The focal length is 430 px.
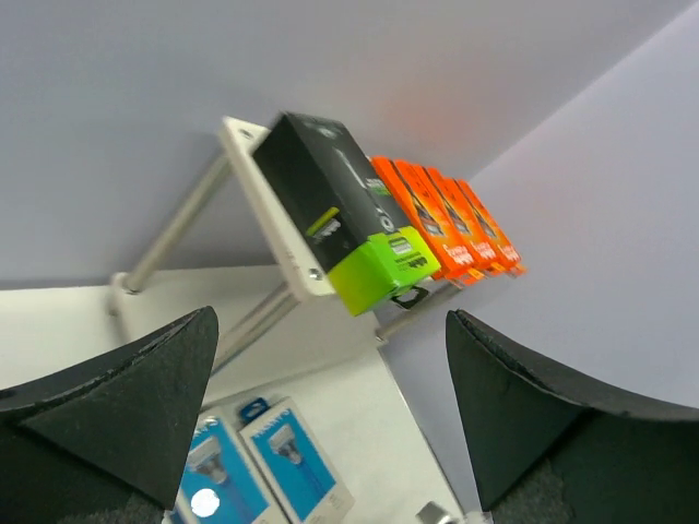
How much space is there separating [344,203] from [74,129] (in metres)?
0.252

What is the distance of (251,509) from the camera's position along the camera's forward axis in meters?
0.536

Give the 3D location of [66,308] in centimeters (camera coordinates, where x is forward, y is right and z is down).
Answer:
(55.3, -36.6, 5.4)

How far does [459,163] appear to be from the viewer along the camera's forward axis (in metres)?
0.799

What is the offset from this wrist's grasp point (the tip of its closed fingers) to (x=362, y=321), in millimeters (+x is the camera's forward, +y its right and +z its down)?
(722, 35, 93)

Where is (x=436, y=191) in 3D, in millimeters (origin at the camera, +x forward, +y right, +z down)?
(636, 132, -112)

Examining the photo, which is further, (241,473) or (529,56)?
(529,56)

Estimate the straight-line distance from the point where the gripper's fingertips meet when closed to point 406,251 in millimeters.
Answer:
241

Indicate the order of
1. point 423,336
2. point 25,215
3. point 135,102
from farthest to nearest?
point 423,336
point 25,215
point 135,102

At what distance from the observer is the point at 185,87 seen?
1.298 feet

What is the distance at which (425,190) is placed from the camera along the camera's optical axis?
60.4 centimetres

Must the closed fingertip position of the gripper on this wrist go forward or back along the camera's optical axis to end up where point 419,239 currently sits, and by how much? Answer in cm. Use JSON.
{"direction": "forward", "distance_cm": 26.8}

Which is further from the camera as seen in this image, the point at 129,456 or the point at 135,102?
the point at 135,102

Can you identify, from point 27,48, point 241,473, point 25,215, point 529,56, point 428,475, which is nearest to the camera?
point 27,48

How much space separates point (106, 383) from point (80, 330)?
55.8 cm

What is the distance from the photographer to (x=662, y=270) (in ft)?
2.275

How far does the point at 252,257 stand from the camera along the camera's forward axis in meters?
0.731

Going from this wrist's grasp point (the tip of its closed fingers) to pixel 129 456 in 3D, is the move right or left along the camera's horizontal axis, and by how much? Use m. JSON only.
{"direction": "left", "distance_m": 0.040}

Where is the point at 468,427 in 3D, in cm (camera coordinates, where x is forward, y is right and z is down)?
(12.4, 3.5, 4.6)

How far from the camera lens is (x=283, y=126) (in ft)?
1.223

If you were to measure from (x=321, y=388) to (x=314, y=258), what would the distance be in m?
0.464

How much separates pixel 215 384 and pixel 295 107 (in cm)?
36.7

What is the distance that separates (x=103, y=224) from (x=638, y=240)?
80.5 centimetres

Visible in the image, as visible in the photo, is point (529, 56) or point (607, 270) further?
point (607, 270)

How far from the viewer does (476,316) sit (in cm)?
88.6

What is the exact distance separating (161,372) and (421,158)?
671mm

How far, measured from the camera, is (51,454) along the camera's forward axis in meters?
0.066
